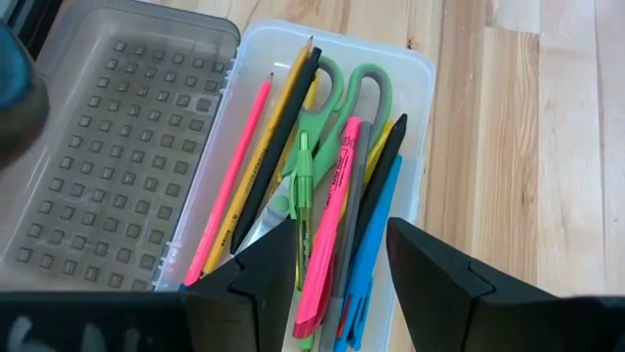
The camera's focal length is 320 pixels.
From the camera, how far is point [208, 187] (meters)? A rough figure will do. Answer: about 0.21 meters
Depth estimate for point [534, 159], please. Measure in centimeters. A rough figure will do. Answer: about 23 centimeters
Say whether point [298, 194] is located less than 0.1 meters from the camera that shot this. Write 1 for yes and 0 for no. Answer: 0
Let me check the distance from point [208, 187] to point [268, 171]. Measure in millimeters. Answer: about 41 millimeters
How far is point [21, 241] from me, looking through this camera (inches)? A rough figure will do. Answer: about 9 inches
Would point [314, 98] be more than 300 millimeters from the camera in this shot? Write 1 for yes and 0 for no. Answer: 0
